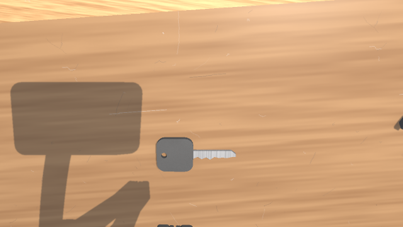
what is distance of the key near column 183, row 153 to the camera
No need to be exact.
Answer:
8 in
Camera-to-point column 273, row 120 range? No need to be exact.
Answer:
8 in
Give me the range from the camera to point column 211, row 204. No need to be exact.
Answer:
9 in
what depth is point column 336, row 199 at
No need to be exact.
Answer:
9 in
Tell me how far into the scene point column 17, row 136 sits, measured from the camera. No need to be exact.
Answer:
8 in
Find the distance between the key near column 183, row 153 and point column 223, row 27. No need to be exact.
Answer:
3 in
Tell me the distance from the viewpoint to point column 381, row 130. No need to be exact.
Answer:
8 in
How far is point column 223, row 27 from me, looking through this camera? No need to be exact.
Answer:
7 in
